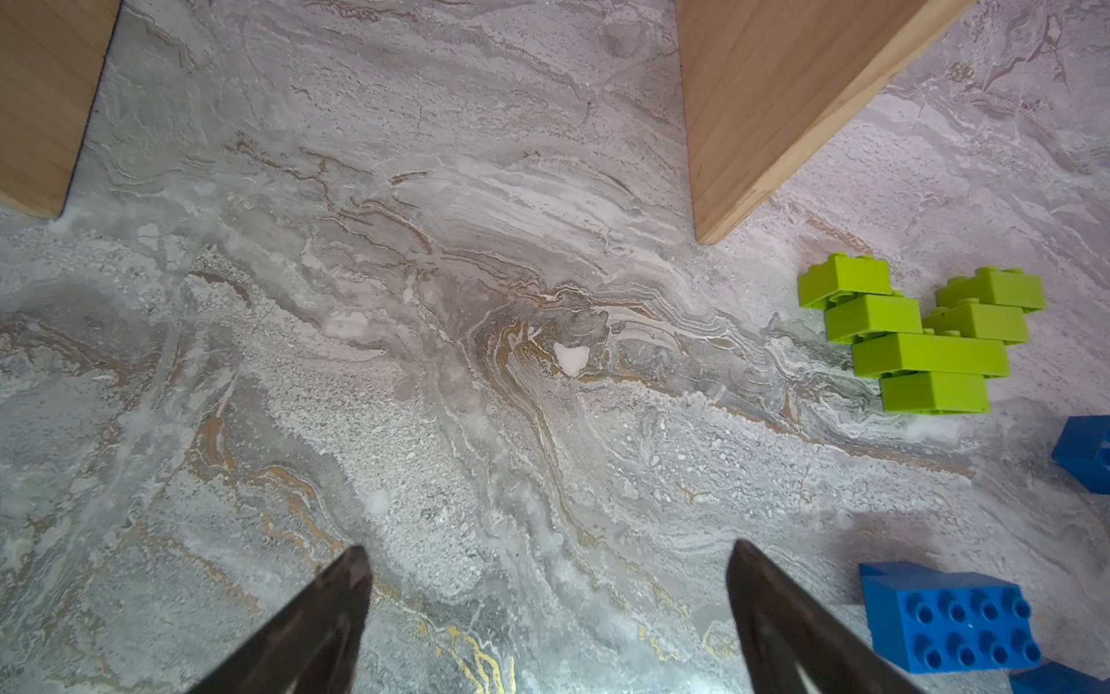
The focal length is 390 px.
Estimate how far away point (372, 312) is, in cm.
22.4
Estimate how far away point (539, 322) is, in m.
0.231
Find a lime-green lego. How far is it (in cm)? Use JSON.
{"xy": [842, 278], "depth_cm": 21.9}
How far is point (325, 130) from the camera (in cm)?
24.6
